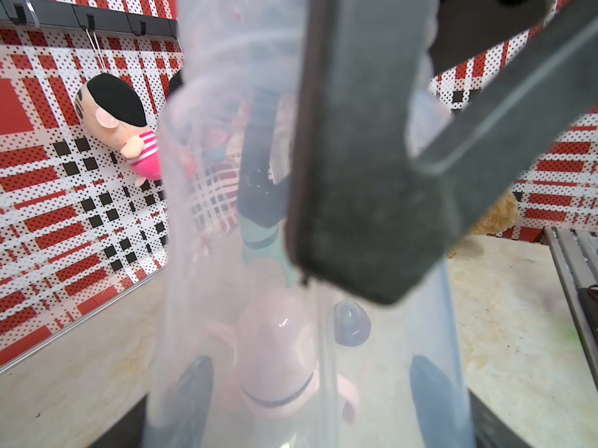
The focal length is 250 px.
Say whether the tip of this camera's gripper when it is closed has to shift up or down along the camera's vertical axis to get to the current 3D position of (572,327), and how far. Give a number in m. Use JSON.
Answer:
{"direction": "down", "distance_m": 0.083}

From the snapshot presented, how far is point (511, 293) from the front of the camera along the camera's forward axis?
0.39 metres

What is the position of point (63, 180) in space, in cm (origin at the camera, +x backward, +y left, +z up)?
(-47.4, 42.7, 7.4)

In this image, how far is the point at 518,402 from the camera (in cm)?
26.4

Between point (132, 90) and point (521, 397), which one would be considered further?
point (132, 90)

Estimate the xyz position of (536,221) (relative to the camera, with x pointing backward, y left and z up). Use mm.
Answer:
(-542, -533, 5)

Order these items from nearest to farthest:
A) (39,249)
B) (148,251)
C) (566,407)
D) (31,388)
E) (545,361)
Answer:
(566,407), (545,361), (31,388), (39,249), (148,251)

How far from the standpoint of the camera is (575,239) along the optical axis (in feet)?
1.61

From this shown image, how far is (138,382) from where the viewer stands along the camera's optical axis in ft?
1.16

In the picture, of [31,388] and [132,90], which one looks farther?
[132,90]

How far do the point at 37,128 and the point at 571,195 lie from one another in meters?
1.00

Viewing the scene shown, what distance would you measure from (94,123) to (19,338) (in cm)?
38.2

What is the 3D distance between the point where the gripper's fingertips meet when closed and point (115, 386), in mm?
394

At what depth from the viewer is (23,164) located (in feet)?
1.40

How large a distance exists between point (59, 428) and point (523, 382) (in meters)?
0.55

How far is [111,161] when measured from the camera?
0.53 m

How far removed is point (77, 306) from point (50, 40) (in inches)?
17.66

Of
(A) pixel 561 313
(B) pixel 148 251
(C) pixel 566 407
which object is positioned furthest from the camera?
(B) pixel 148 251

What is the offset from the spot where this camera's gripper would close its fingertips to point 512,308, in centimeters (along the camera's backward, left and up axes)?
(-27.1, -31.7, -7.0)

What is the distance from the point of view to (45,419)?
1.084 ft

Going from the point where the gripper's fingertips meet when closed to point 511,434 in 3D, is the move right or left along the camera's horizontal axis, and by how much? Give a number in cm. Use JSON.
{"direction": "right", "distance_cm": 4.5}

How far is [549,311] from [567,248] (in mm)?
200

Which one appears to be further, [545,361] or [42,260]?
[42,260]

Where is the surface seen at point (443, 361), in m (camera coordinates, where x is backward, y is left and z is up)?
(-0.078, -0.046, -0.041)

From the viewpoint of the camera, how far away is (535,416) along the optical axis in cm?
25.1

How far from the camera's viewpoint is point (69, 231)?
495 millimetres

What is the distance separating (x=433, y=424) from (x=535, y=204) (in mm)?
670
